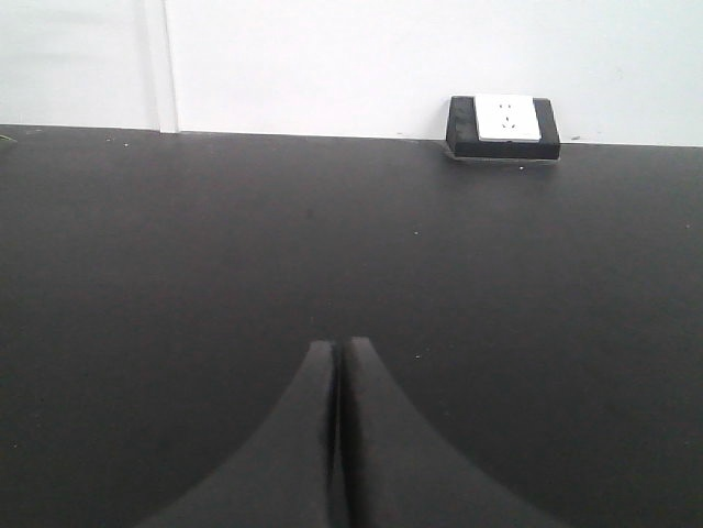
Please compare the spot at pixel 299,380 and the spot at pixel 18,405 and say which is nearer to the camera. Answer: The spot at pixel 299,380
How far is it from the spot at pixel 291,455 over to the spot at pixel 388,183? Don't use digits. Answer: Twenty-four inches
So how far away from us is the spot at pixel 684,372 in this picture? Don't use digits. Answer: Fourteen inches
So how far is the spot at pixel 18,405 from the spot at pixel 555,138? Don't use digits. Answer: Twenty-eight inches
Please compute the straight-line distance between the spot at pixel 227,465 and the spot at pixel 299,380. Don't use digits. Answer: One inch
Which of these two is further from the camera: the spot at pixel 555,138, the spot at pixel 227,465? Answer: The spot at pixel 555,138
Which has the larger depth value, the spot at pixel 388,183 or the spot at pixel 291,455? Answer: The spot at pixel 388,183
